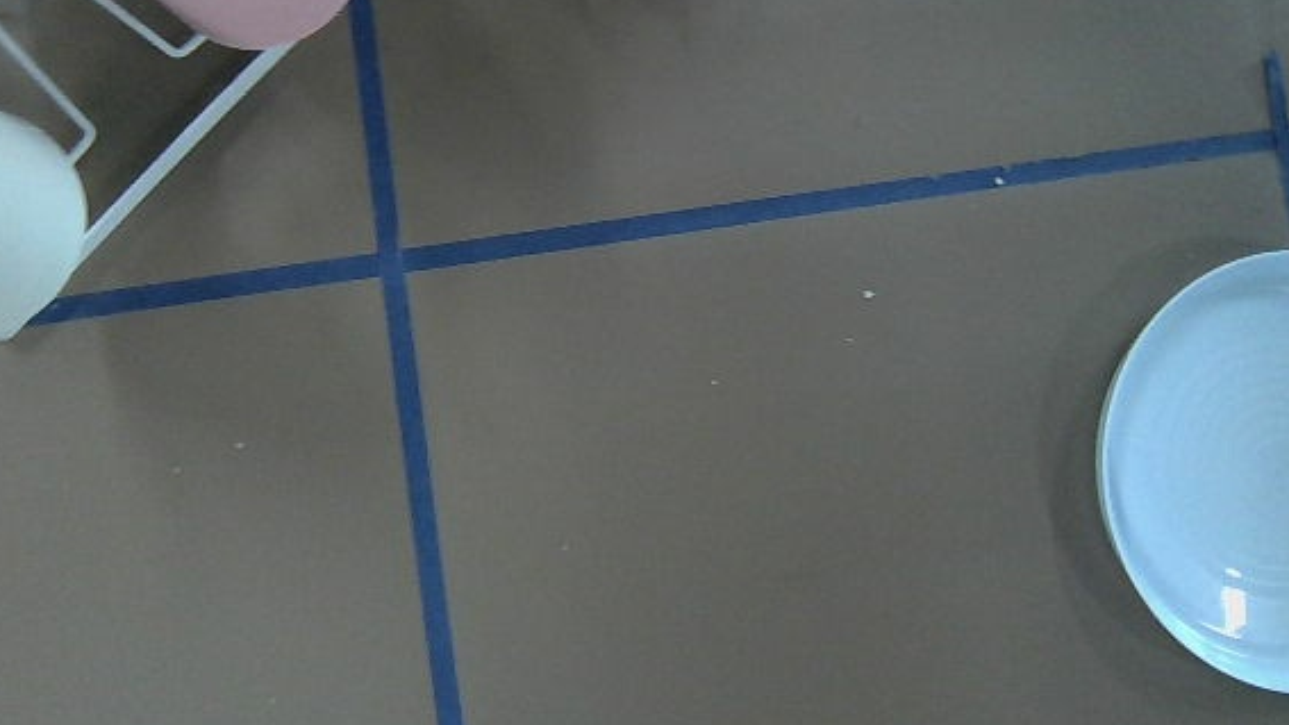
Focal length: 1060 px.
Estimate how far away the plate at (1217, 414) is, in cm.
44.0
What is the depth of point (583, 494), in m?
0.430
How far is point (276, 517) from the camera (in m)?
0.417
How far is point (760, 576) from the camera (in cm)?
43.4
